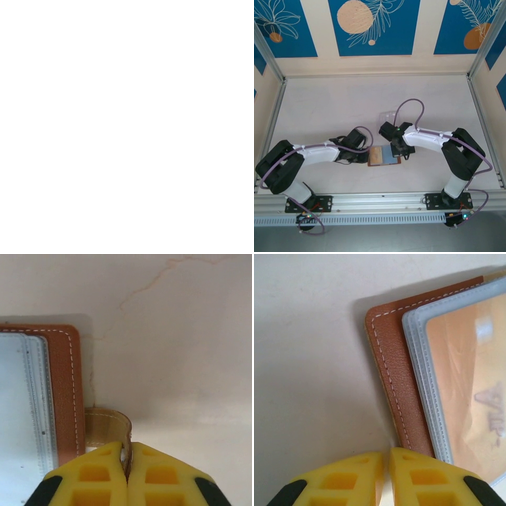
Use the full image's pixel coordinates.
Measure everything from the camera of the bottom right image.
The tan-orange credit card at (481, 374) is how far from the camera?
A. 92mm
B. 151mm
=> A.
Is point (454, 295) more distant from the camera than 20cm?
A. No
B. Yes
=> A.
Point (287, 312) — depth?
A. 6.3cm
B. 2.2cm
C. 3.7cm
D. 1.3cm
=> A.
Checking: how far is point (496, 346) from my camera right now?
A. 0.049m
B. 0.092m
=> B.
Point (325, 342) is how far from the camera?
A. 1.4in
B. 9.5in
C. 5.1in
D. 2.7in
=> D.
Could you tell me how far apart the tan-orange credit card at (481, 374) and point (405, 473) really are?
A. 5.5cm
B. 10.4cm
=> A.
